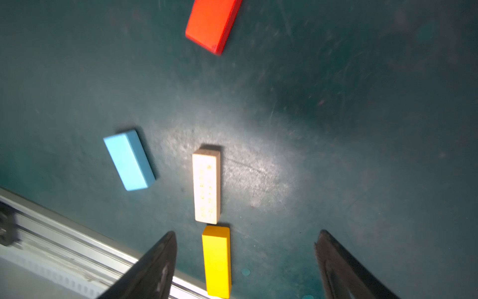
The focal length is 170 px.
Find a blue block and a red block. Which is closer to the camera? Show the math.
Blue block: pixel (123, 144), depth ≈ 17.1 cm
Red block: pixel (213, 14), depth ≈ 12.6 cm
Depths: 12.6 < 17.1
Closer: red block
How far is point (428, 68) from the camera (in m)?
0.130
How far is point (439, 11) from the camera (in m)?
0.119
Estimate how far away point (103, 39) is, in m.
0.158
